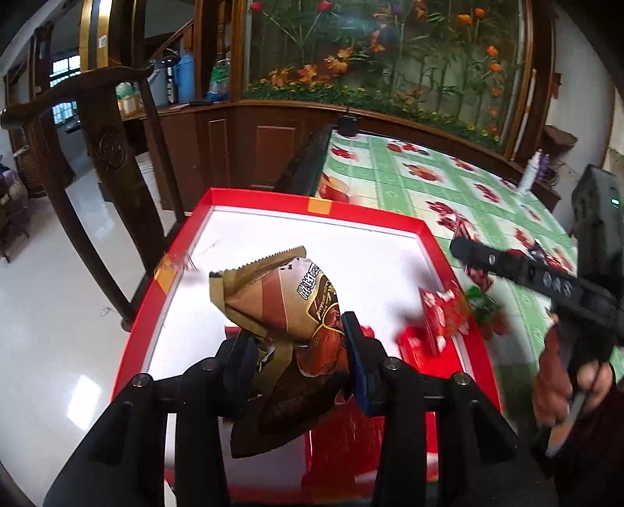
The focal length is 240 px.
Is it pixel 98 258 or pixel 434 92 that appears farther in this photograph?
pixel 434 92

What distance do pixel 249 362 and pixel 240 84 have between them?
4.929 feet

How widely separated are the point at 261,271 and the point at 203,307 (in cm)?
10.8

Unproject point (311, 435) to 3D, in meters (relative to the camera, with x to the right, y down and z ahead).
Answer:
(0.006, 0.099, 0.106)

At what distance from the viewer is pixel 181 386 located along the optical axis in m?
0.063

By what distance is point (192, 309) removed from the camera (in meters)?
0.168

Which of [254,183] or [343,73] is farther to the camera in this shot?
[254,183]

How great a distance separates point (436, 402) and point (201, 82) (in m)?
1.621

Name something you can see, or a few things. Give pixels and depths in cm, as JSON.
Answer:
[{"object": "brown snack packet", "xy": [288, 304], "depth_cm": 8.9}, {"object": "worktop", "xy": [429, 183], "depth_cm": 43.9}, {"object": "dark wooden chair", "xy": [105, 155], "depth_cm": 33.3}, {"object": "red box", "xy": [249, 197], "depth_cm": 25.6}]

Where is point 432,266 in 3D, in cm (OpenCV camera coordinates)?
(14.8, 1.2, 24.0)

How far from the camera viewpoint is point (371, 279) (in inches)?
8.56

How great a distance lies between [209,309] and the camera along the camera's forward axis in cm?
17.2

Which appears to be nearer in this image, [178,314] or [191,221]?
[178,314]

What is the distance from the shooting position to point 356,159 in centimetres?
47.8

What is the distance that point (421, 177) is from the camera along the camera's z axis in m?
0.457

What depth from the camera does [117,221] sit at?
58.60 inches

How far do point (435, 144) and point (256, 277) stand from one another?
150.2cm

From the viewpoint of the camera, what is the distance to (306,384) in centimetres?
8.9
